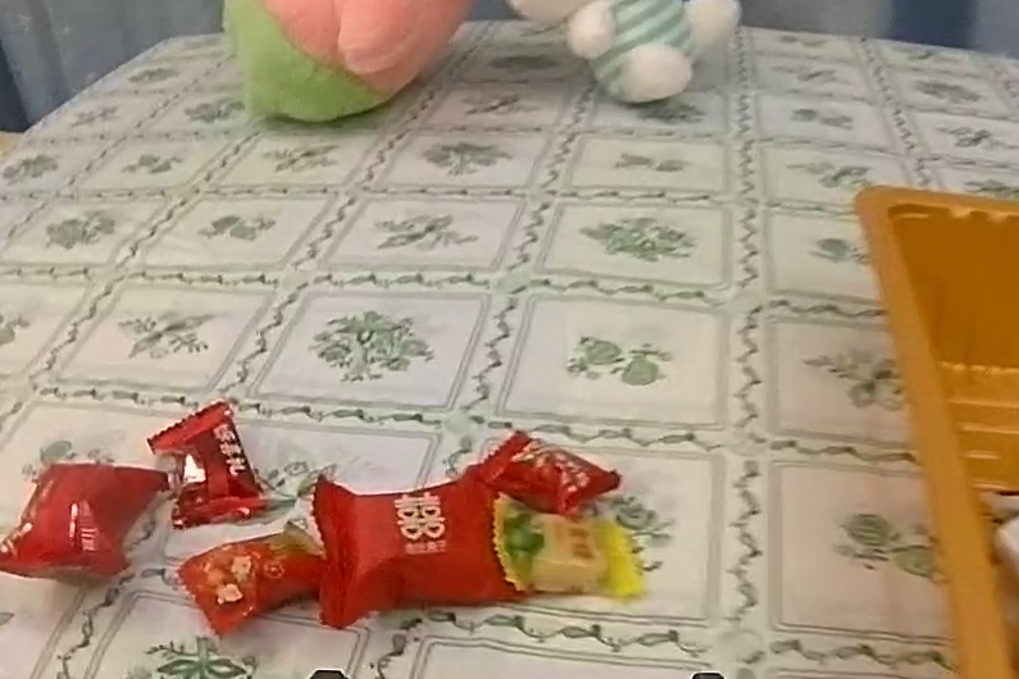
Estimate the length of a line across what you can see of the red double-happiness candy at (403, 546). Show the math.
Actual span ≈ 4.9 cm
Endpoints: (325, 552), (492, 540)
Apparent span = √((492 − 325)² + (552 − 540)²) = 167 px
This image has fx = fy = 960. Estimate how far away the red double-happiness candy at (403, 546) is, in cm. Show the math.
Depth = focal length × actual span ÷ apparent span = 960 × 4.9 ÷ 167 = 28.2 cm
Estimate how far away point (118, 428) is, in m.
0.361
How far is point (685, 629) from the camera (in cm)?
27.4
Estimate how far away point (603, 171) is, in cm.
48.7
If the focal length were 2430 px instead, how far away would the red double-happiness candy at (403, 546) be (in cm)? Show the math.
Depth = focal length × actual span ÷ apparent span = 2430 × 4.9 ÷ 167 = 71.3 cm
